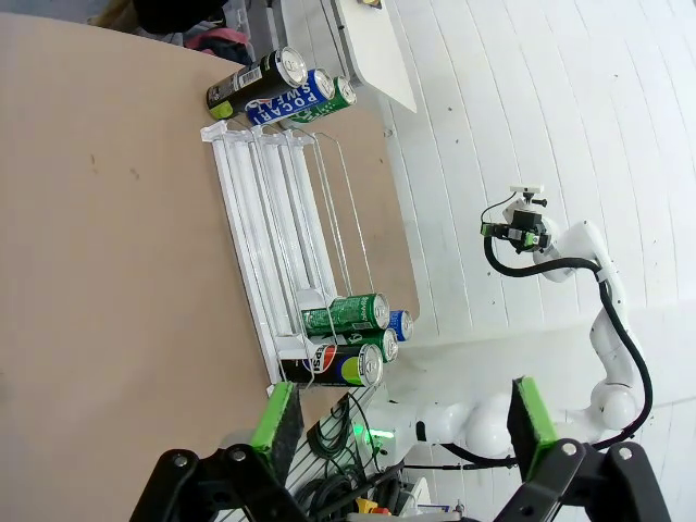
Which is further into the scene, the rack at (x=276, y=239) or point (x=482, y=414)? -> point (x=482, y=414)
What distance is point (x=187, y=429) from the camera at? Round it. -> 15 inches
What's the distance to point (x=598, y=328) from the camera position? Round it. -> 30 inches
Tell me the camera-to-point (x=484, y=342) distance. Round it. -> 80 inches
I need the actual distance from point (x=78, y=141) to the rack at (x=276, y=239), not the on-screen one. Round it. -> 12 inches
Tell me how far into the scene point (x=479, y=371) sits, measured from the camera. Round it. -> 81 inches
